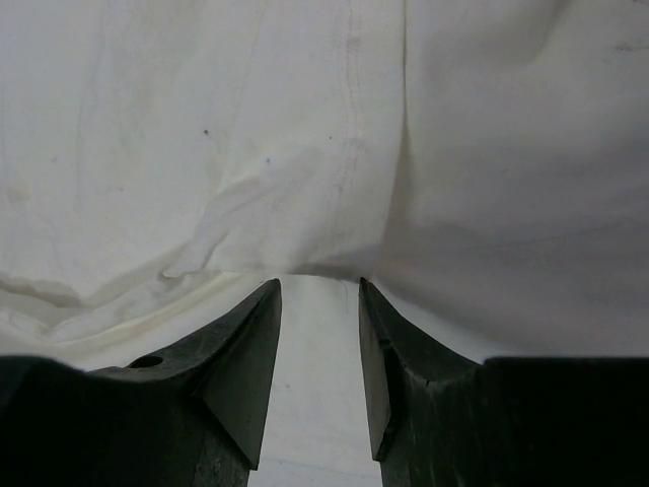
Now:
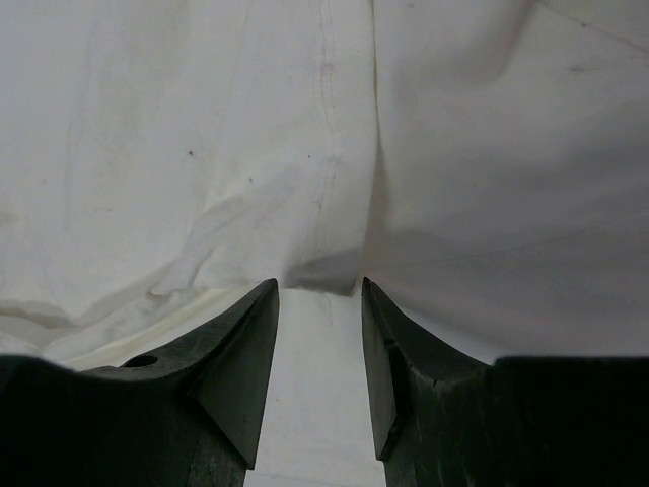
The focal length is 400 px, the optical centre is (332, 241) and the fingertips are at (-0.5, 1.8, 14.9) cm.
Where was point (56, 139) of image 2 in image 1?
[67, 115]
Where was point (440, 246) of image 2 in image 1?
[465, 234]
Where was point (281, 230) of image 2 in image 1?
[299, 214]
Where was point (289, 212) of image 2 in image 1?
[308, 195]
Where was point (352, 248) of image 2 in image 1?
[372, 234]
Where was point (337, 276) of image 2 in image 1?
[355, 263]
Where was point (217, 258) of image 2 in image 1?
[231, 241]
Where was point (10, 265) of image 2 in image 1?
[21, 243]
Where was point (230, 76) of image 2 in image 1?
[249, 51]
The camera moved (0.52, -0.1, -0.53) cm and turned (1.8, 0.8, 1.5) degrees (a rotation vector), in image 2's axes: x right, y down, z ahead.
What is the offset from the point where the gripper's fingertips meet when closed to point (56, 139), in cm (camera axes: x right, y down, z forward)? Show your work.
In image 1: (67, 115)
Lens distortion: small
Without the rotation = (67, 115) rotated by (-1.8, -0.8, -1.5) degrees = (58, 135)
Parallax in y = 135 - 139 = -4 px, too small to triangulate
Depth by eye ≈ 21.0 cm
Right of the camera ≈ -14.7 cm
Down from the camera ≈ -5.4 cm
Offset = (right, down, depth) - fingertips = (-14.7, -5.4, 21.0) - (-0.5, 1.8, 14.9) = (-14.2, -7.2, 6.1) cm
Between the fingers? no
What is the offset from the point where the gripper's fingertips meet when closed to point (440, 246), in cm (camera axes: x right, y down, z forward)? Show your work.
In image 1: (465, 234)
Lens distortion: small
Without the rotation = (465, 234) rotated by (-1.8, -0.8, -1.5) degrees = (459, 243)
Parallax in x = 459 - 440 = 19 px
Pixels from centre = 459 - 332 = 127 px
Depth = (focal length × move right - pixels from centre × move ahead) / parallax = (400 × 0.52 - 127 × (-0.53)) / 19 = (208 - (-67.31)) / 19 = 275.31 / 19 = 14.5 cm
Right of the camera = (x - centre x) × depth / focal length = (440 - 332) × 14.5 / 400 = 3.9 cm
Down from the camera = (y - centre y) × depth / focal length = (246 - 241) × 14.5 / 400 = 0.2 cm
Offset = (right, down, depth) - fingertips = (3.9, 0.2, 14.5) - (-0.5, 1.8, 14.9) = (4.4, -1.6, -0.4) cm
Between the fingers? maybe
